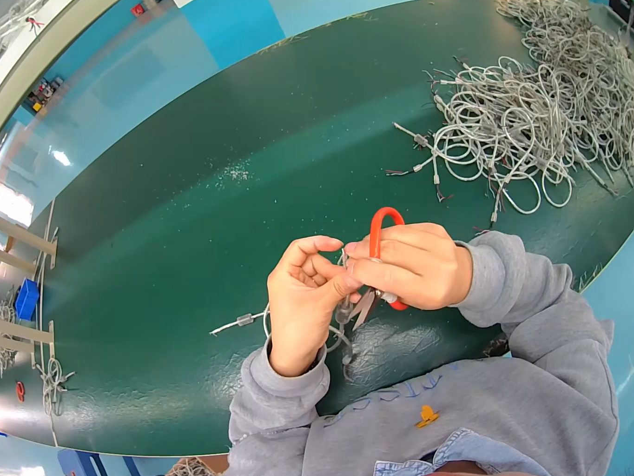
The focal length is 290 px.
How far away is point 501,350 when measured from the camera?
346 millimetres

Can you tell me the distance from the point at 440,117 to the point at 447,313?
0.39 m

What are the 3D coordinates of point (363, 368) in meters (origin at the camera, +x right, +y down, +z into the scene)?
(0.074, 0.192, 0.389)

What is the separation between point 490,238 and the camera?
0.27 metres

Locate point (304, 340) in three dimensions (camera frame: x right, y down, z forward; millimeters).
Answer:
(-10, 89, 238)

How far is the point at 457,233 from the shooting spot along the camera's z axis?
1.396ft

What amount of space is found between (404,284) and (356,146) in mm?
403

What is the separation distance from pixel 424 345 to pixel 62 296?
946mm

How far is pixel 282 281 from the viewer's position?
0.830ft

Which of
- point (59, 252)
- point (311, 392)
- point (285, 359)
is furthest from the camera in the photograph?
point (59, 252)

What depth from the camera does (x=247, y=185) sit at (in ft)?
1.85

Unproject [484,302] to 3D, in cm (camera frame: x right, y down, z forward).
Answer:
(16.7, 6.2, 24.2)

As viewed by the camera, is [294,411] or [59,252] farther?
[59,252]

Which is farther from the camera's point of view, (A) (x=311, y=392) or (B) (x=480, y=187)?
(B) (x=480, y=187)

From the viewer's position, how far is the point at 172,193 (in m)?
0.61

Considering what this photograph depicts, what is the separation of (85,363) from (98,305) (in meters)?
0.17

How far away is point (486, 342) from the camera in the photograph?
35.6 centimetres

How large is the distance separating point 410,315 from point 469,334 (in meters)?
0.10

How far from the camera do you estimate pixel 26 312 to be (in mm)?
587

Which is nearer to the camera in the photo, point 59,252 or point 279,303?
point 279,303

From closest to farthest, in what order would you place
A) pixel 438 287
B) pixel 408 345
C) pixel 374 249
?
pixel 438 287
pixel 374 249
pixel 408 345

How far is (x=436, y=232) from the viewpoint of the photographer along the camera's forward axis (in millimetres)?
212

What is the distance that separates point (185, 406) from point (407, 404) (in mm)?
398
